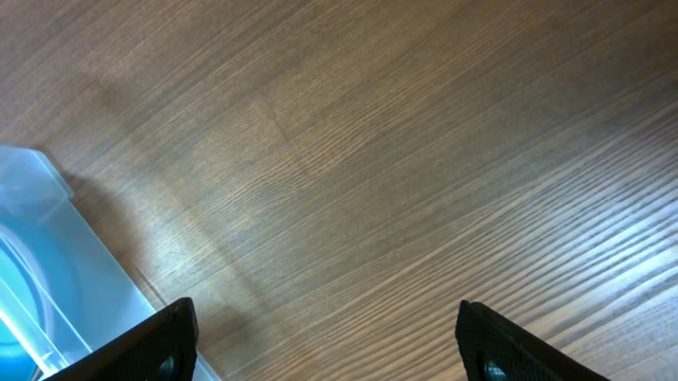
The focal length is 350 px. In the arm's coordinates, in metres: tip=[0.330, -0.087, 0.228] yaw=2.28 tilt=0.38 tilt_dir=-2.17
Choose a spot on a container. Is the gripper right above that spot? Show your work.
Container: at (53, 243)
Going straight down, the gripper lands at: (362, 209)
Error right in the picture ~ -0.288 m
Error up in the picture ~ -0.033 m
Picture right, in the arm's axes = (cos(yaw), sin(yaw)) = (cos(2.28), sin(2.28)) = (-0.651, 0.759)
Picture up, in the arm's axes = (-sin(yaw), cos(yaw)) = (-0.759, -0.651)
Move = error right * picture right + error up * picture up = -0.288 * (-0.651, 0.759) + (-0.033) * (-0.759, -0.651) = (0.213, -0.197) m
New position = tip + move = (0.330, -0.087) + (0.213, -0.197) = (0.543, -0.284) m
Distance to move = sqrt(0.213**2 + (-0.197)**2) = 0.290 m
Lined up (within 0.02 m)? 0.290 >= 0.02, so no
